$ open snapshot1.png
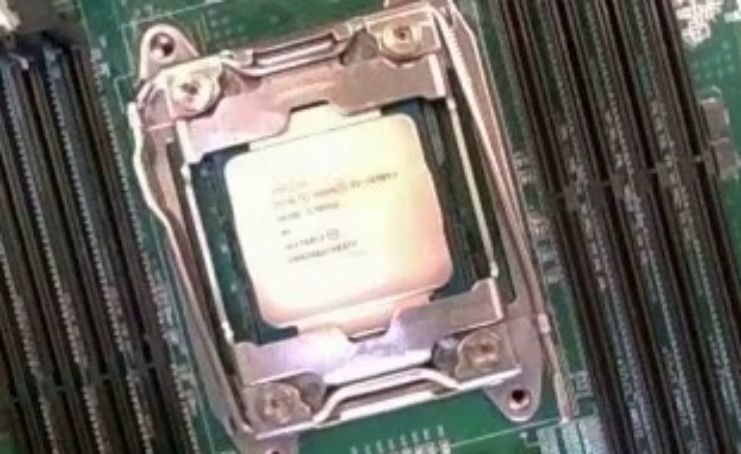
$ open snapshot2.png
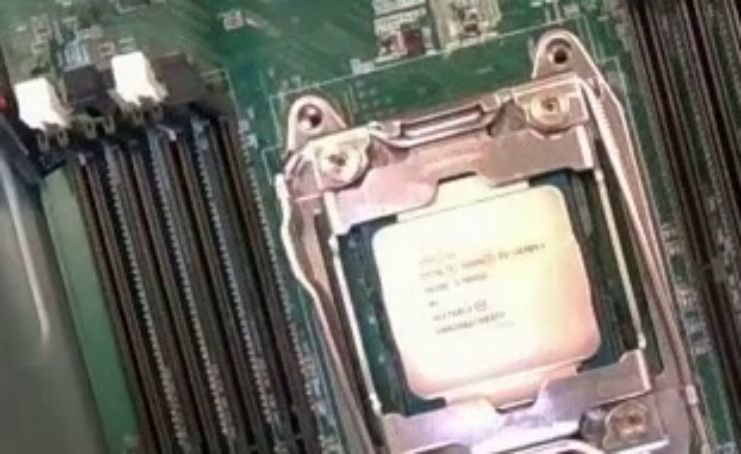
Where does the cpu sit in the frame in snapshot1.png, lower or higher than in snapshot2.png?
higher
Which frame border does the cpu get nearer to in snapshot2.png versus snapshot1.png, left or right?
right
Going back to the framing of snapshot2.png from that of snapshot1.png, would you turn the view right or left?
left
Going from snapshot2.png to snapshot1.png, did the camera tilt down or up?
down
